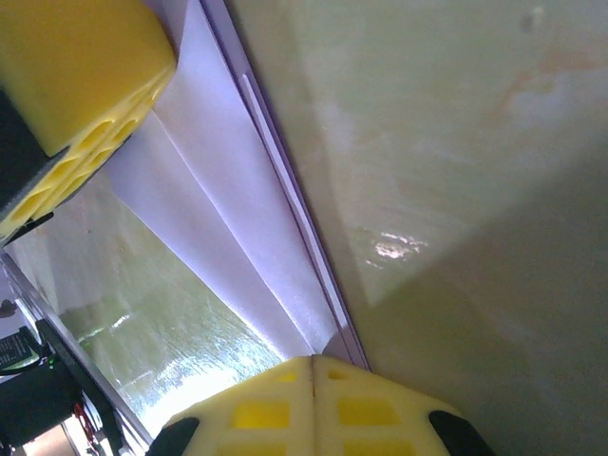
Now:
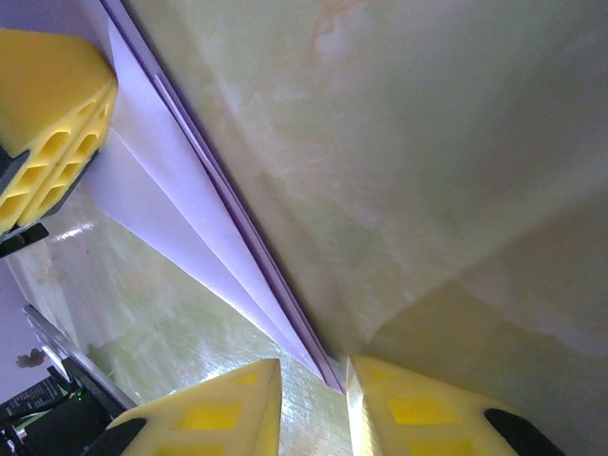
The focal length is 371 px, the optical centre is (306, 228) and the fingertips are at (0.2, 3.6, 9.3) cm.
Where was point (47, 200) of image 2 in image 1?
[67, 190]
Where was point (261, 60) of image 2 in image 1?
[407, 96]
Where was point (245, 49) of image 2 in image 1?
[384, 77]
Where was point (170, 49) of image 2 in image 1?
[266, 49]
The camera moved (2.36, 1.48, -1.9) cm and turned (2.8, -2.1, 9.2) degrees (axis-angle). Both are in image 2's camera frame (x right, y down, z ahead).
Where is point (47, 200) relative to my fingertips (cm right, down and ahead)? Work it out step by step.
Same point in image 1: (67, 190)
Lens distortion: small
With the camera's turn undone = (67, 190) rotated by (-2.8, 2.1, -9.2) degrees = (85, 245)
Parallax in y = 245 - 200 = 45 px
Pixels from centre = 245 - 228 = 17 px
Depth = (focal length * move down - pixels from centre * move ahead) / parallax = (371 * 1.48 - 17 * (-1.9)) / 45 = (549.08 - (-32.3)) / 45 = 581.38 / 45 = 12.9 cm
Right of the camera = (x - centre x) * depth / focal length = (47 - 306) * 12.9 / 371 = -9.0 cm
Down from the camera = (y - centre y) * depth / focal length = (200 - 228) * 12.9 / 371 = -1.0 cm
Offset = (right, down, depth) - fingertips = (-9.0, -1.0, 12.9) - (0.2, 3.6, 9.3) = (-9.2, -4.6, 3.6) cm
Would the fingertips close on that exact spot? no
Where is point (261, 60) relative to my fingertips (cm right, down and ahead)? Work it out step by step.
Same point in image 1: (407, 96)
Lens distortion: small
With the camera's turn undone = (407, 96) rotated by (-2.8, 2.1, -9.2) degrees = (399, 100)
Parallax in x = 399 - 261 = 138 px
Pixels from centre = 399 - 306 = 93 px
Depth = (focal length * move right - pixels from centre * move ahead) / parallax = (371 * 2.36 - 93 * (-1.9)) / 138 = (875.56 - (-176.7)) / 138 = 1052.26 / 138 = 7.6 cm
Right of the camera = (x - centre x) * depth / focal length = (261 - 306) * 7.6 / 371 = -0.9 cm
Down from the camera = (y - centre y) * depth / focal length = (60 - 228) * 7.6 / 371 = -3.4 cm
Offset = (right, down, depth) - fingertips = (-0.9, -3.4, 7.6) - (0.2, 3.6, 9.3) = (-1.1, -7.0, -1.7) cm
Would the fingertips close on that exact spot? no
